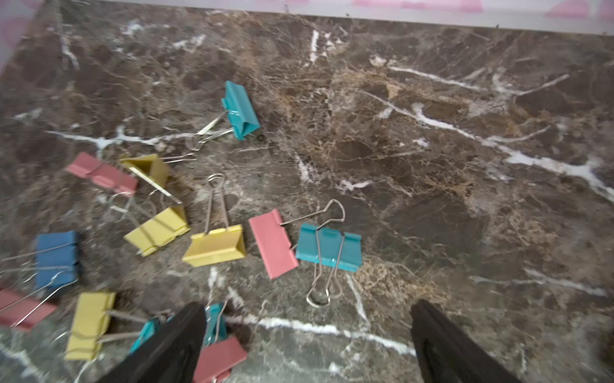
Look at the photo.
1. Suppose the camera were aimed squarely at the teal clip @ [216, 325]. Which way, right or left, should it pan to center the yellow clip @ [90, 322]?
Left
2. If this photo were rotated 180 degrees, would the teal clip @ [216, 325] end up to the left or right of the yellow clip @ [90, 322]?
Left
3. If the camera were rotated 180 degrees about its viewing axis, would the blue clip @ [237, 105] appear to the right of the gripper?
Yes
